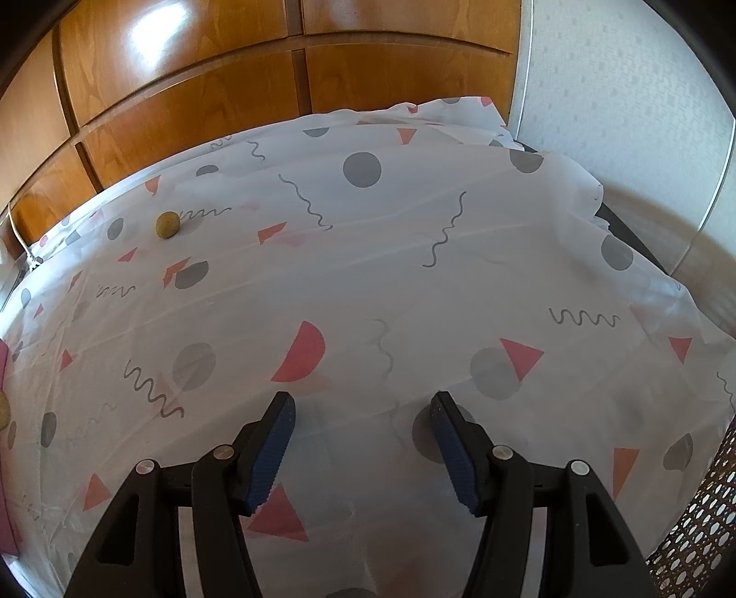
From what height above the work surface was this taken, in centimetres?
12.3 cm

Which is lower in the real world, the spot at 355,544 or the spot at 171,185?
the spot at 355,544

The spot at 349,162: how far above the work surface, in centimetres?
3.5 cm

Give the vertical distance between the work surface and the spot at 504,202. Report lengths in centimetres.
2.0 cm

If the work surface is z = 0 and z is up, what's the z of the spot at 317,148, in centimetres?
2.4 cm

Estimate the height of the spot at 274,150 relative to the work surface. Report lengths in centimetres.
2.8 cm

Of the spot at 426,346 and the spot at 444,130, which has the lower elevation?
the spot at 426,346

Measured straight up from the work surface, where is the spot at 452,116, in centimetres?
4.4 cm

